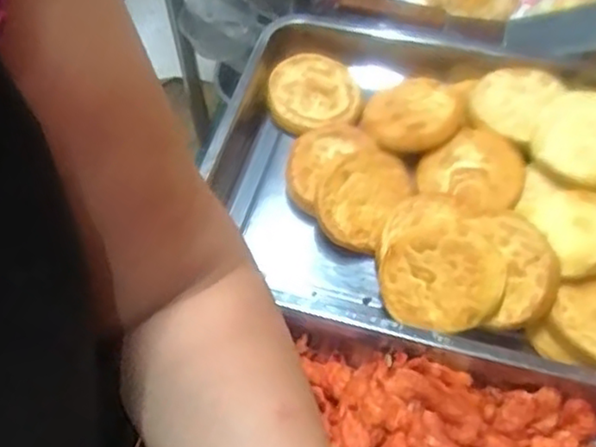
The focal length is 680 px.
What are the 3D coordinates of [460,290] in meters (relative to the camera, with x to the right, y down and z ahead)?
(0.133, 0.055, 0.561)

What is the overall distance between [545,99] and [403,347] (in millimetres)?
331

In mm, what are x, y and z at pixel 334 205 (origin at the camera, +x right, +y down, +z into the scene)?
(33, -16, 625)

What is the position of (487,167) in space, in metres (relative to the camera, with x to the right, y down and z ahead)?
(0.184, -0.053, 0.668)

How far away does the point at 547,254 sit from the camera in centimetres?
55.8

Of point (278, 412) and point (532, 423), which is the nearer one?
point (278, 412)

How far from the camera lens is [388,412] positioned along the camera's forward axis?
49.7cm

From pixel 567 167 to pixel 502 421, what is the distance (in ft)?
0.904

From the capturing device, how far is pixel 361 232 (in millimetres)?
621

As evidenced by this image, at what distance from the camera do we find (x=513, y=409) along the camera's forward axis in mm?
521

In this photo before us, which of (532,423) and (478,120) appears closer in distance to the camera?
(532,423)

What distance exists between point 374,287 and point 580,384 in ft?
0.604

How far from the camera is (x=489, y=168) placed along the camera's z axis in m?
0.666

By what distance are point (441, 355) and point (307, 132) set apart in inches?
10.61

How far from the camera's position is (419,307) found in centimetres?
56.3

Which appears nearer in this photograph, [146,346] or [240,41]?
[146,346]

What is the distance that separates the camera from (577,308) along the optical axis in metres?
0.557

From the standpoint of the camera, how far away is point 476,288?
1.830ft

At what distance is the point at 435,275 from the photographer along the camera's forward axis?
56.1 centimetres

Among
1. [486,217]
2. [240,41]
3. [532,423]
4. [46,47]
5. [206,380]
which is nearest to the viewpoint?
[46,47]

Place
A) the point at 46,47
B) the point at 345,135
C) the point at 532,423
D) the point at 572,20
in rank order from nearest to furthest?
the point at 46,47, the point at 532,423, the point at 345,135, the point at 572,20

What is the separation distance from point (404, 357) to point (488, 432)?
0.262ft

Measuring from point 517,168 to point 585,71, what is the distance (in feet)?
0.628
